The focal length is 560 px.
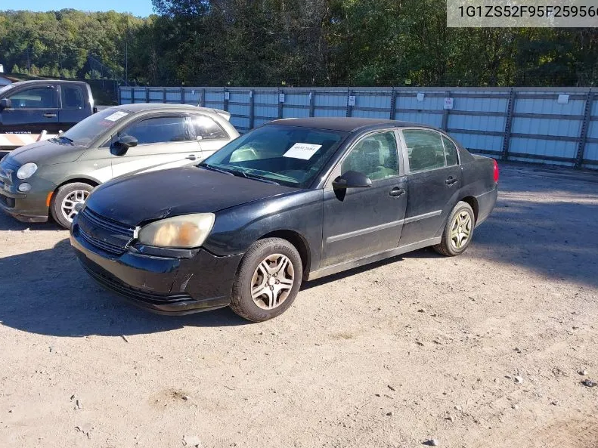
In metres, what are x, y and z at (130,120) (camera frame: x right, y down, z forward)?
(-2.20, -1.35, 7.41)

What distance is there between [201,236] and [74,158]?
3.64 metres

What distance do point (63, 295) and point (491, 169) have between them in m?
5.02

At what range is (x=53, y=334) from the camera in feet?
13.8

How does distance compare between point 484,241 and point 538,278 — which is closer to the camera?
point 538,278

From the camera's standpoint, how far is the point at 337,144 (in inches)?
202

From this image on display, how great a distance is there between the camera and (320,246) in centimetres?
482

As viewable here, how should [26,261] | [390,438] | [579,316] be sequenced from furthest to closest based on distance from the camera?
1. [26,261]
2. [579,316]
3. [390,438]

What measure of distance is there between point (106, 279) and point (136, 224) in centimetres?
52

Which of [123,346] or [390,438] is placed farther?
[123,346]

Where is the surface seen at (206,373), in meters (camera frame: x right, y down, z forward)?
(-0.62, 0.99, 3.74)

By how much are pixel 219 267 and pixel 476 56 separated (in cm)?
2548

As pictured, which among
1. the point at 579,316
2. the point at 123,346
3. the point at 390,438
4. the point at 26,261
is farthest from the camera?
the point at 26,261

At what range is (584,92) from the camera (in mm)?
14439

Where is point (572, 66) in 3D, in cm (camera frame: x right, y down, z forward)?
(1072, -619, 2205)

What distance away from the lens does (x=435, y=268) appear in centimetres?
615

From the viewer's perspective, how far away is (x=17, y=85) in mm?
11032

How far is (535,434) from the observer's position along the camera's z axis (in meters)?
3.22

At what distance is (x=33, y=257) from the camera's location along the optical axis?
19.6ft

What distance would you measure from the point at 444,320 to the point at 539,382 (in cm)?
107

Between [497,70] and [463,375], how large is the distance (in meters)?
25.5

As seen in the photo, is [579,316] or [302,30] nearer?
[579,316]

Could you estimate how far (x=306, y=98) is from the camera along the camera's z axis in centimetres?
2155
